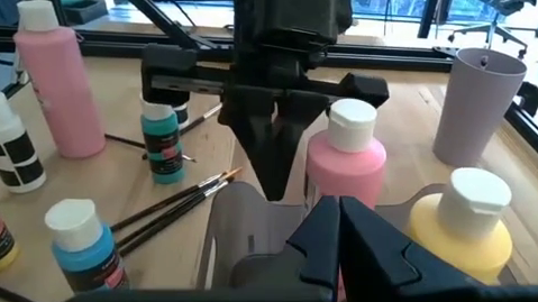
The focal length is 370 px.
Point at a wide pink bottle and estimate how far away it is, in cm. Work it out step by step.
Location: (47, 45)
Opposite edges: (30, 0), (91, 155)
Size in the image = √((91 − 30)² + (155 − 0)²) = 167 px
Real size ≈ 16.4 cm
Depth = focal length × real size / size in the image = 370 × 16.4 / 167 = 36.3 cm
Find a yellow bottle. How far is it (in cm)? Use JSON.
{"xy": [456, 226], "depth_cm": 16.5}
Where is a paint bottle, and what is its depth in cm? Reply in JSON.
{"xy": [84, 252], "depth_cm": 22.6}
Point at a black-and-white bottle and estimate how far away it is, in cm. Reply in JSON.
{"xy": [0, 129], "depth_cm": 32.1}
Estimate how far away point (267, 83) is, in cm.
26.2
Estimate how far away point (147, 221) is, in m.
0.347
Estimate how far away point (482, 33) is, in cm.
357.6
